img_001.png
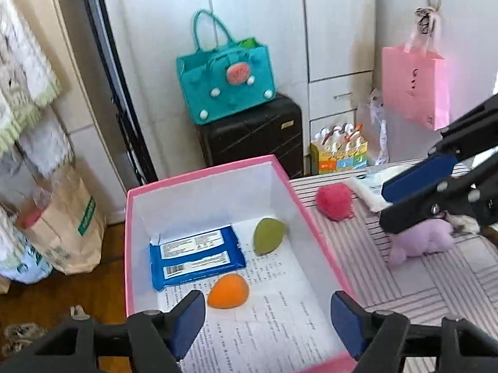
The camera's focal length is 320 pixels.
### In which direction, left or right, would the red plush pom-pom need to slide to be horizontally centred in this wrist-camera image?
Left

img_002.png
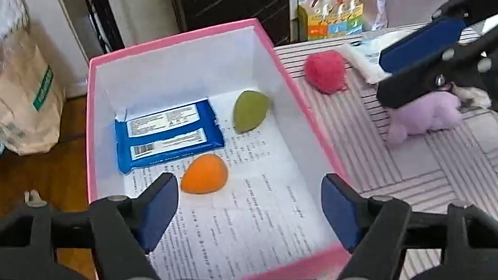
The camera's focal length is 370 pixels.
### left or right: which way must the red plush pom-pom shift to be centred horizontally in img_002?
Left

